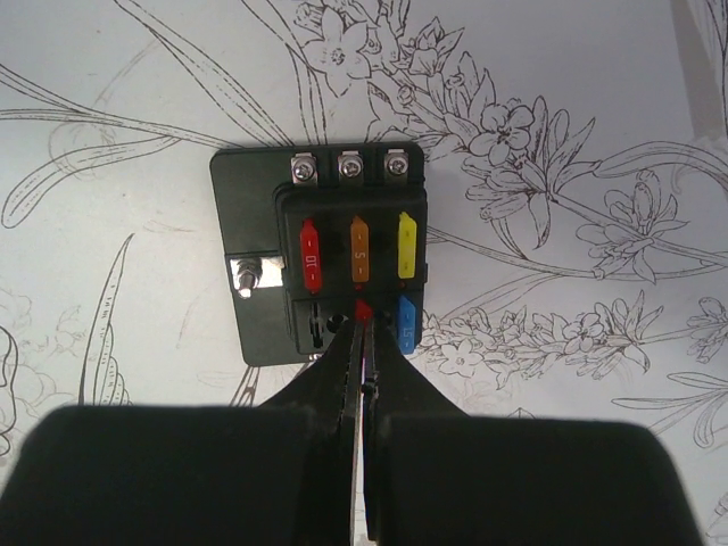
> camera to the fuse box near (330,256) distance pls
Tell me briefly.
It's 5.7 in away.
> camera to the small red fuse near (363,305) distance pls
Tell me briefly.
It's 6.0 in away.
> camera to the spot at pixel (97,48) distance pls
Tell me briefly.
It's 5.1 in away.
> camera to the spot at pixel (451,314) distance pls
Tell me briefly.
It's 7.4 in away.
> camera to the spot at pixel (622,340) distance pls
Tell me briefly.
It's 8.1 in away.
> camera to the spot at pixel (164,175) distance pls
Tell me briefly.
It's 5.8 in away.
> The spot at pixel (515,493) closer than the spot at pixel (135,87)? Reply YES or NO.
YES.
> Estimate the distance that separates the small red fuse near (363,305) and the spot at pixel (451,314). Tell me briefly.
I get 2.0 in.
